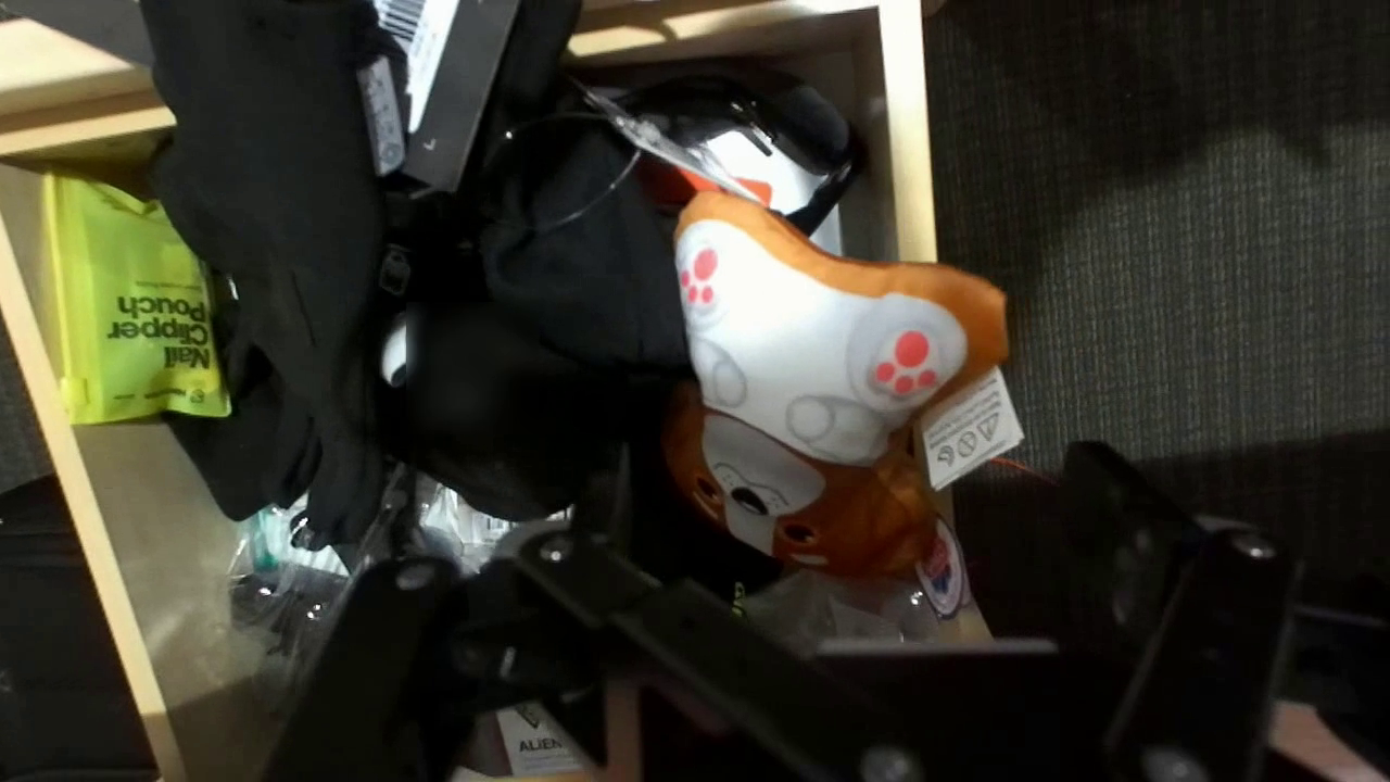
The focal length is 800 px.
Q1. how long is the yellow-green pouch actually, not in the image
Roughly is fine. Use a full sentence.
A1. The estimated length of the yellow-green pouch is 92 mm.

